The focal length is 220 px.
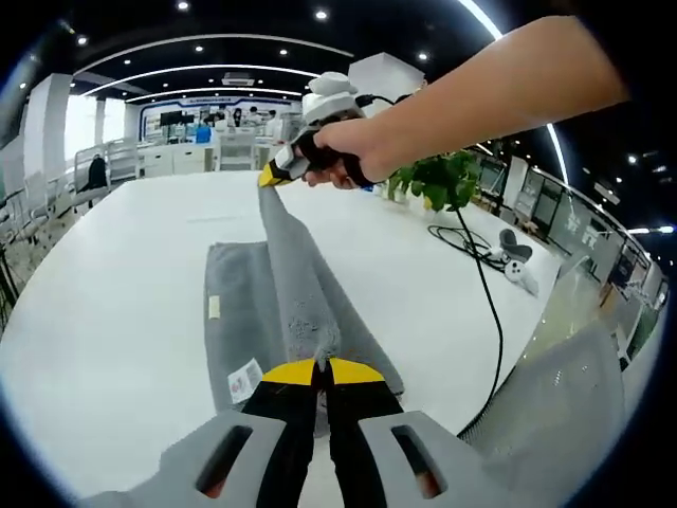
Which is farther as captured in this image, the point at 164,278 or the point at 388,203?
the point at 388,203

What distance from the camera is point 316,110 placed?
8.97 inches

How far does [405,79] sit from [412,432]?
4024mm

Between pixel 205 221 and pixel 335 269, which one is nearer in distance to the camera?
pixel 335 269

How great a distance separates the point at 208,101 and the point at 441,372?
740.5cm

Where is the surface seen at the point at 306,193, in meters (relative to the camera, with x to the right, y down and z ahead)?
(-0.090, -0.233, 0.787)

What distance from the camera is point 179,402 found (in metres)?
0.143

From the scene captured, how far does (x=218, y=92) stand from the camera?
14.976 feet

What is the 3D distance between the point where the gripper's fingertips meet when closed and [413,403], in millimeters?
156

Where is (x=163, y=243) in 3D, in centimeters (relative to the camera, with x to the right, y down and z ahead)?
(-33.4, -2.7, 35.6)

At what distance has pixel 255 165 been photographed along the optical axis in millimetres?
2467

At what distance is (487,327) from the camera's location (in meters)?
0.314

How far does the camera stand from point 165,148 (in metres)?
1.888

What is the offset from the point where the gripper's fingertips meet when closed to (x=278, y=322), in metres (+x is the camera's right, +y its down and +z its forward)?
(-0.063, 0.030, 0.142)

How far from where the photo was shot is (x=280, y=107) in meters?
5.384

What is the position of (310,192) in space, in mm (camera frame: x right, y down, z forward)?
(-76, -243, 806)

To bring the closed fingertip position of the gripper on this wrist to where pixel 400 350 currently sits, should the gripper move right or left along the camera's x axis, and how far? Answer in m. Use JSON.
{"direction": "right", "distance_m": 0.091}

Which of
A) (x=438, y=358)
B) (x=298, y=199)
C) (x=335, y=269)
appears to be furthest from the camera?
(x=298, y=199)

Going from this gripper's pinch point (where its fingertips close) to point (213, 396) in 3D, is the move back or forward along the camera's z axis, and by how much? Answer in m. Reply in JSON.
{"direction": "forward", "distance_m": 0.039}

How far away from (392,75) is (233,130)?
2.577 metres

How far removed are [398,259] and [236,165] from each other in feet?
8.226

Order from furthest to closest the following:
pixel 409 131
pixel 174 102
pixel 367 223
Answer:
1. pixel 174 102
2. pixel 367 223
3. pixel 409 131

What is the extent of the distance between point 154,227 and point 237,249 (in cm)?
24.6

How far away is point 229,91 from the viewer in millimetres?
4650

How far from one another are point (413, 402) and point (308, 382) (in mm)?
181

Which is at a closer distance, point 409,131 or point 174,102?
point 409,131

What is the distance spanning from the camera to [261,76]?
446.4 cm
